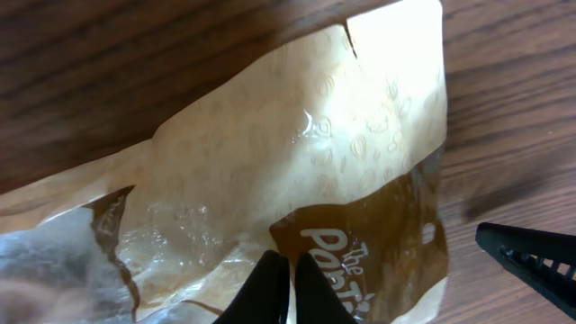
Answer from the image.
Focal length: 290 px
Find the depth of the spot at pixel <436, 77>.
I'd say 10.2cm.
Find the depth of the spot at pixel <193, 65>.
I'd say 8.8cm.
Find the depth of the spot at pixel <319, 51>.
I'd say 9.0cm.
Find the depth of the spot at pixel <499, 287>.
I'd say 18.6cm.
